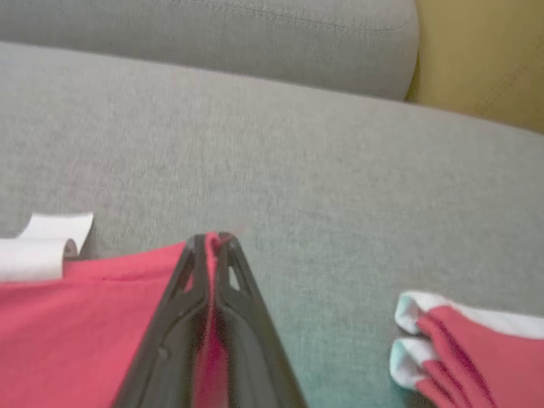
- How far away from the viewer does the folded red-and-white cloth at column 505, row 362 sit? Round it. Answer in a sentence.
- The photo places the folded red-and-white cloth at column 505, row 362 at a depth of 13 cm.
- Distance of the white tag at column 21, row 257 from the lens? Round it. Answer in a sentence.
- The z-distance from the camera to the white tag at column 21, row 257 is 11 cm.
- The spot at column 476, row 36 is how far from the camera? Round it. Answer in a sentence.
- The distance from the camera to the spot at column 476, row 36 is 38 cm.
